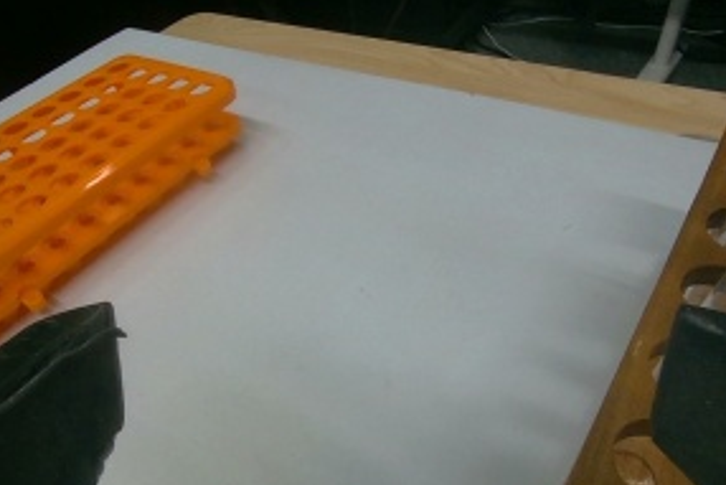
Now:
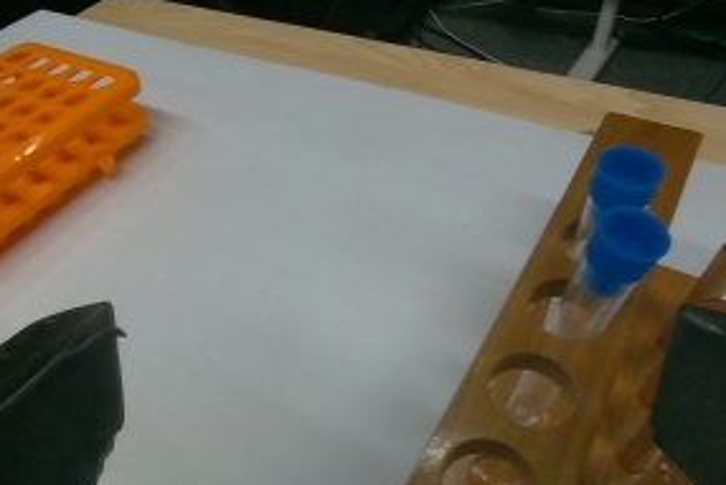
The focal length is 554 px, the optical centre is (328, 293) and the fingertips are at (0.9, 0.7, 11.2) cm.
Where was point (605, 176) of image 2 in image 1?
out of view
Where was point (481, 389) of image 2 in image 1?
[642, 370]
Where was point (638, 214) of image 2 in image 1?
out of view
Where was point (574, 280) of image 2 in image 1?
out of view
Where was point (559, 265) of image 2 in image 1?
[707, 252]
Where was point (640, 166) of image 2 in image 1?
out of view
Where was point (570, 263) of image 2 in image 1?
[719, 250]
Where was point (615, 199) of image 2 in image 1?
out of view
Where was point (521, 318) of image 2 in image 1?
[674, 304]
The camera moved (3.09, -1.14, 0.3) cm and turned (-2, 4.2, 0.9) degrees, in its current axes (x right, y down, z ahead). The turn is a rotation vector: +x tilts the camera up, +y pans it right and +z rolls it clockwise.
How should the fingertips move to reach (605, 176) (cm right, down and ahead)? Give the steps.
Same point in image 1: out of view, so can't triangulate
Depth ≈ 14.4 cm
Right of the camera = (x − centre x) × depth ÷ focal length = (605 − 328) × 14.4 ÷ 554 = 7.2 cm
Down from the camera = (y − centre y) × depth ÷ focal length = (176 − 293) × 14.4 ÷ 554 = -3.0 cm
Offset = (right, down, depth) − fingertips = (7.2, -3.0, 14.4) − (0.9, 0.7, 11.2) = (6.3, -3.7, 3.2) cm
Would the fingertips close on that exact spot? no
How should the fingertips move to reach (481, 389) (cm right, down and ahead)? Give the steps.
Same point in image 1: (642, 370)
Lens distortion: small
Without the rotation = (642, 370) rotated by (2, -4.2, -0.9) degrees = (590, 343)
Disparity in x = 590 − 481 = 109 px
Pixels from centre = 590 − 328 = 262 px
Depth = (focal length × move right − pixels from centre × move ahead) ÷ disparity = (554 × 3.09 − 262 × 0.3) ÷ 109 = (1711.86 − 78.6) ÷ 109 = 1633.26 ÷ 109 = 15.0 cm
Right of the camera = (x − centre x) × depth ÷ focal length = (481 − 328) × 15.0 ÷ 554 = 4.1 cm
Down from the camera = (y − centre y) × depth ÷ focal length = (389 − 293) × 15.0 ÷ 554 = 2.6 cm
Offset = (right, down, depth) − fingertips = (4.1, 2.6, 15.0) − (0.9, 0.7, 11.2) = (3.2, 1.9, 3.8) cm
Would the fingertips close on that exact spot? no
